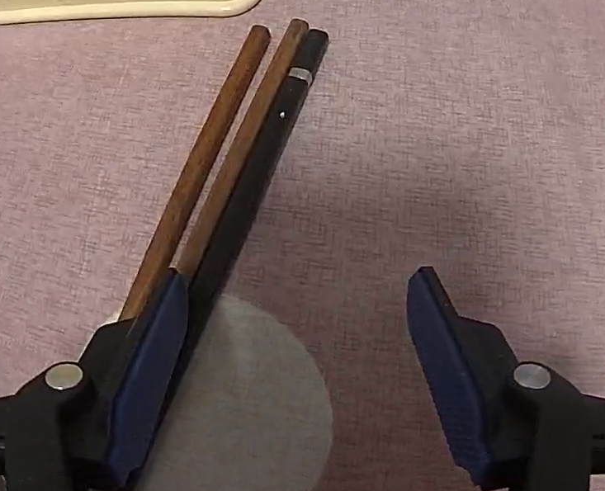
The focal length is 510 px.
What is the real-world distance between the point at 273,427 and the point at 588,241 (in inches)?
4.10

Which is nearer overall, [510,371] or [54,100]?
[510,371]

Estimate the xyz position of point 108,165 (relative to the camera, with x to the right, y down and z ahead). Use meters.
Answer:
(-0.063, -0.024, 0.154)

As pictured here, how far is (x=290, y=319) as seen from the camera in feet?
0.441

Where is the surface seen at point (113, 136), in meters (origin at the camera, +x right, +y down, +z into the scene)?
(-0.063, -0.035, 0.158)

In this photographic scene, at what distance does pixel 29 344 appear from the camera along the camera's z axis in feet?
0.437

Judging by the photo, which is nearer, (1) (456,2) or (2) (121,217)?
(2) (121,217)

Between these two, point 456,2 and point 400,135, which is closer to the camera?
point 400,135

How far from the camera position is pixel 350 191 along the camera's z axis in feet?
0.482

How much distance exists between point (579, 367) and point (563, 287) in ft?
0.079

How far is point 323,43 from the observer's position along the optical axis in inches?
6.42

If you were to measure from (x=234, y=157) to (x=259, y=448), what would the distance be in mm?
83

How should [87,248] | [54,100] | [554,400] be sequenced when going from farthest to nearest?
[54,100], [87,248], [554,400]

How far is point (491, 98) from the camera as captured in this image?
0.515 ft

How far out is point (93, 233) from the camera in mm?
145

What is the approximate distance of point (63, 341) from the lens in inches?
5.26

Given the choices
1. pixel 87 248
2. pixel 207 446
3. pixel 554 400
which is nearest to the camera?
pixel 554 400

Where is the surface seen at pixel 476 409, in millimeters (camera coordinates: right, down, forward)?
(27, 27, 74)

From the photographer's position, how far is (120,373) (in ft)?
0.278

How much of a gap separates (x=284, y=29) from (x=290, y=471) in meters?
0.145

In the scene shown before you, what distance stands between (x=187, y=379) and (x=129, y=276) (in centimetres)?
3.4

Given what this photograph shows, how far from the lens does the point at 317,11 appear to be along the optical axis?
17.4 cm

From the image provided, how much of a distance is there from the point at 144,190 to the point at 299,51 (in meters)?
0.069
